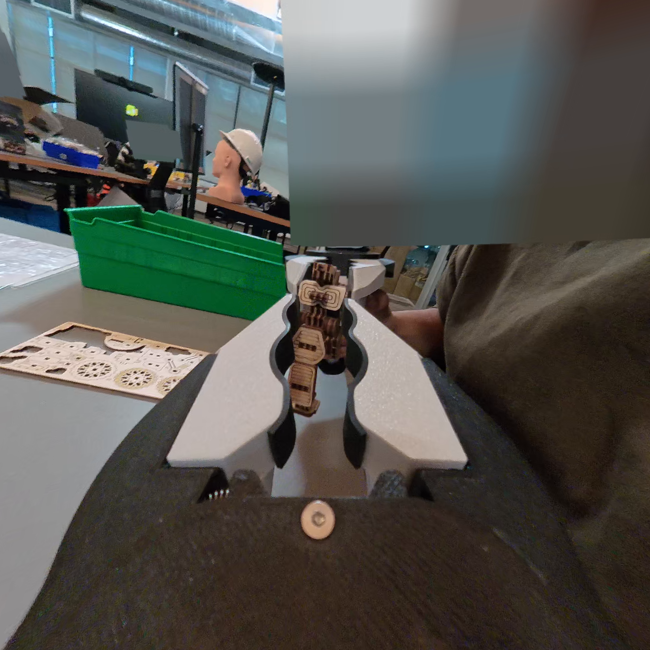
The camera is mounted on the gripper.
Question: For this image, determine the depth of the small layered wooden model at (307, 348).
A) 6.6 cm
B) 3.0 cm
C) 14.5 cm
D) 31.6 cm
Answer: C

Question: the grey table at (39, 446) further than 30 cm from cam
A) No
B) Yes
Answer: A

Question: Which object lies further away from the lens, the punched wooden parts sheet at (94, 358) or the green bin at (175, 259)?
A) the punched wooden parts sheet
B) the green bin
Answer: B

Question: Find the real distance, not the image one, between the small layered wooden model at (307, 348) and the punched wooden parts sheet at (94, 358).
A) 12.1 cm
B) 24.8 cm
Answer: B

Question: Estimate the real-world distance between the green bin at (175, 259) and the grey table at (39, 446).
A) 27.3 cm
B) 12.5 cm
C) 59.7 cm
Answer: A

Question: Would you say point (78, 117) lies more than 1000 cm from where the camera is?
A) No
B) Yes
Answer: A

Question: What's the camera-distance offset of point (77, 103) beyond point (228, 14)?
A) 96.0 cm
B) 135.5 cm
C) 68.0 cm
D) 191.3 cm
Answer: A

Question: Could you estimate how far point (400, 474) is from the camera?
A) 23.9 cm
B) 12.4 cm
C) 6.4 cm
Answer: C

